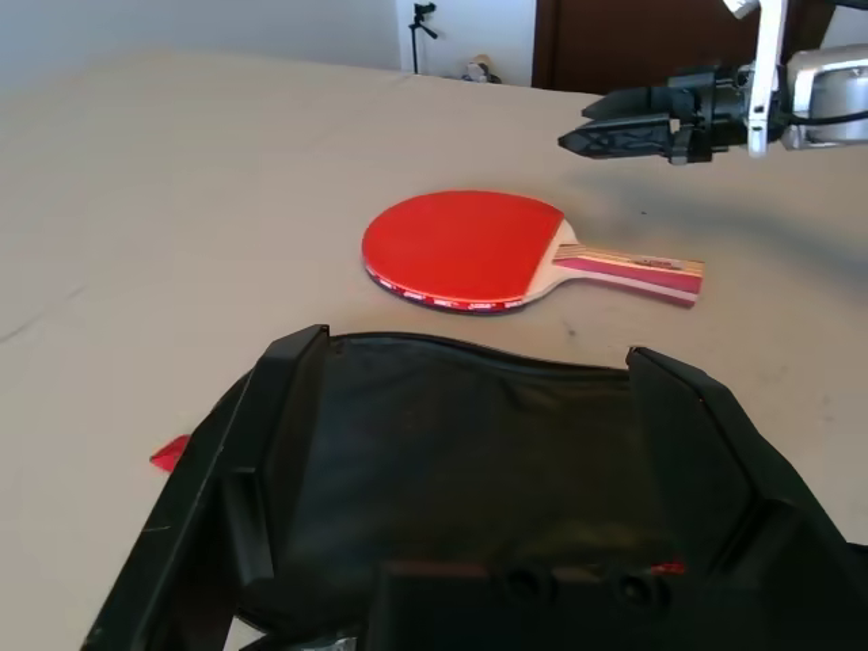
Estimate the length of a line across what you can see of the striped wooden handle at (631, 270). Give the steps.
Real span ≈ 9.9 cm
Opposite edges: (555, 255), (700, 284)
Span in pixels = √((700 - 555)² + (284 - 255)²) = 148 px
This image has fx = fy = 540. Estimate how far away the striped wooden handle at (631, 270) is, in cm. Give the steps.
Depth = focal length × real span / span in pixels = 540 × 9.9 / 148 = 36.1 cm
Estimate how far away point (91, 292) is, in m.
0.395
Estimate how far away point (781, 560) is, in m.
0.079
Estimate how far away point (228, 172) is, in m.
0.534
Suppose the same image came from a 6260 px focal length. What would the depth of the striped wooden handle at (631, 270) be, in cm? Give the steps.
Depth = focal length × real span / span in pixels = 6260 × 9.9 / 148 = 418.7 cm
